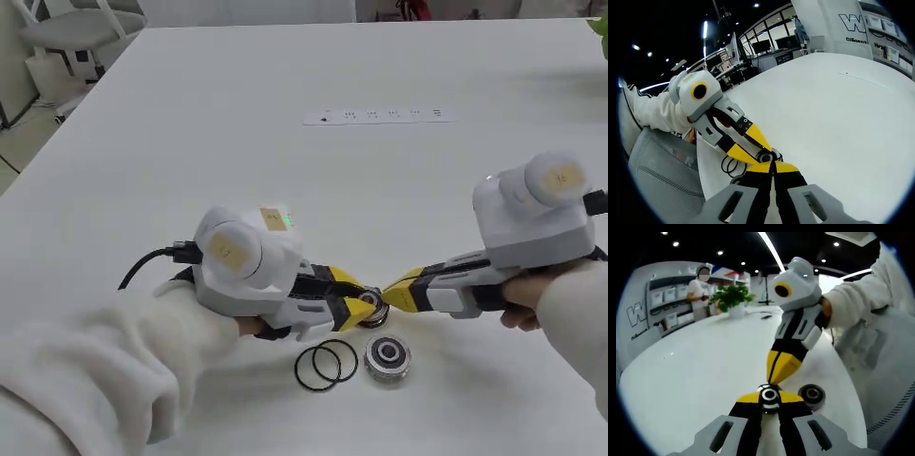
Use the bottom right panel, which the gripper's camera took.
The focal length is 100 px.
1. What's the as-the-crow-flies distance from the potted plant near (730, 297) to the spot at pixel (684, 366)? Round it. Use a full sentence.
The actual distance between the potted plant near (730, 297) and the spot at pixel (684, 366) is close to 24 inches.
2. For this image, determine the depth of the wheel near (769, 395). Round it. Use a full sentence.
Looking through the camera, the wheel near (769, 395) is about 5 inches away.
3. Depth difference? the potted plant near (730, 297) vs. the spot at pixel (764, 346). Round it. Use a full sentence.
The range offset of the potted plant near (730, 297) beyond the spot at pixel (764, 346) is 14 inches.
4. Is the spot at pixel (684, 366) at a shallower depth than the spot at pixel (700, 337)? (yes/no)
yes
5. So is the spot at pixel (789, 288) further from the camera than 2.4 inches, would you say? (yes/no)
yes
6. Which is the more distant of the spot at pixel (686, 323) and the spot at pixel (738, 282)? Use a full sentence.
Of the two, the spot at pixel (686, 323) and the spot at pixel (738, 282), the farther is the spot at pixel (738, 282).
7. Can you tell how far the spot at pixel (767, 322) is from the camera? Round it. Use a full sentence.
The depth of the spot at pixel (767, 322) is 22 inches.
